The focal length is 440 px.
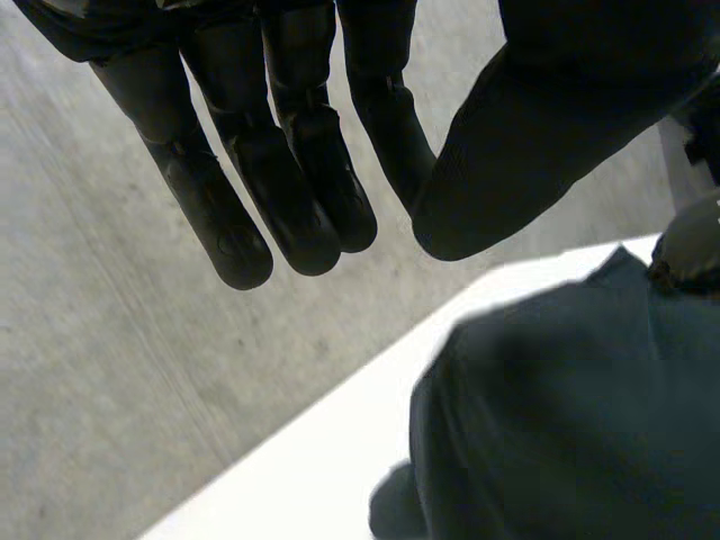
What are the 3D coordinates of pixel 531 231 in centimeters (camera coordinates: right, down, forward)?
(40.7, -10.2, 105.4)

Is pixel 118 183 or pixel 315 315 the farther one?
pixel 315 315

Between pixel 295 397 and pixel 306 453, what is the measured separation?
0.519 ft

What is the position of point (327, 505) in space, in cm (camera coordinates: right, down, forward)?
(-3.3, 23.0, 43.5)

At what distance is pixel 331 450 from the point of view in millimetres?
541

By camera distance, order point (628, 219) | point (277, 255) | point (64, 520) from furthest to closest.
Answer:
point (628, 219) > point (277, 255) > point (64, 520)

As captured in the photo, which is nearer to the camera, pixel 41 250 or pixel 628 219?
pixel 41 250

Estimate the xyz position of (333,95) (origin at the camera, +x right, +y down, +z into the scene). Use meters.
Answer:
(-0.051, -0.333, 0.820)

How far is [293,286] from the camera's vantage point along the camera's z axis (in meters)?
0.736

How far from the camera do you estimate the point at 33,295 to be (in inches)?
21.98

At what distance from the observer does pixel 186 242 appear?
0.660m

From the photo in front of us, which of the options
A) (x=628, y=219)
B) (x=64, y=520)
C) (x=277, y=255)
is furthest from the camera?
(x=628, y=219)

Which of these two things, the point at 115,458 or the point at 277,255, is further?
the point at 277,255

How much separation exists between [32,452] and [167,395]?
0.162 m

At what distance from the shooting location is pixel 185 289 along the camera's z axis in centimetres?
65.1

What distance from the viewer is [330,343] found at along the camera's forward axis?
758 millimetres

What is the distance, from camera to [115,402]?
59.0 cm

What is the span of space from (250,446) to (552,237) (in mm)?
847

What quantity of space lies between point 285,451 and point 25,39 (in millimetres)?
655

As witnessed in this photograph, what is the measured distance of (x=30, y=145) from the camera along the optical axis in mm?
576

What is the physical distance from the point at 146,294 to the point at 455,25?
882 mm

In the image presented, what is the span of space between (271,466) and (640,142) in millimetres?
1428

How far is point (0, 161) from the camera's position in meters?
0.558
